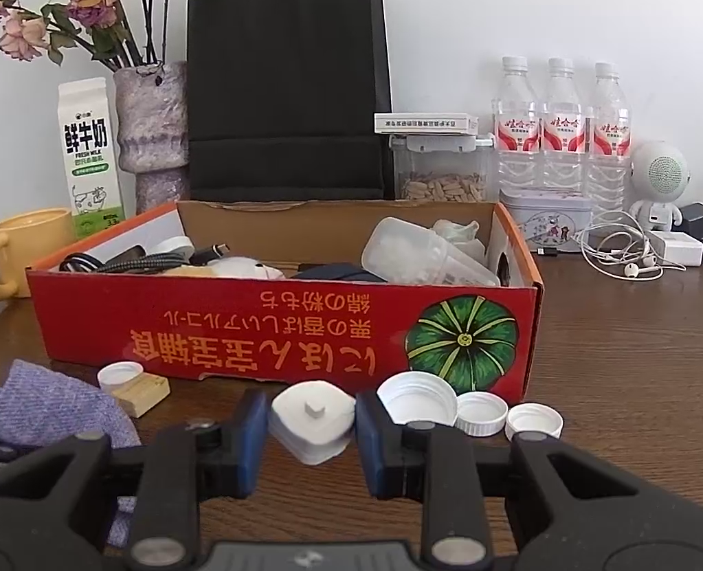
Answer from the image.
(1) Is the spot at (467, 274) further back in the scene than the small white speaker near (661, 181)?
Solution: Nope
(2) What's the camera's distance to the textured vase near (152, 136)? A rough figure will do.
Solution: Approximately 62 centimeters
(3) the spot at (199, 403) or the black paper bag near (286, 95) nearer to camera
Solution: The spot at (199, 403)
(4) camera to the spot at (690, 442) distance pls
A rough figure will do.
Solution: Approximately 22 centimeters
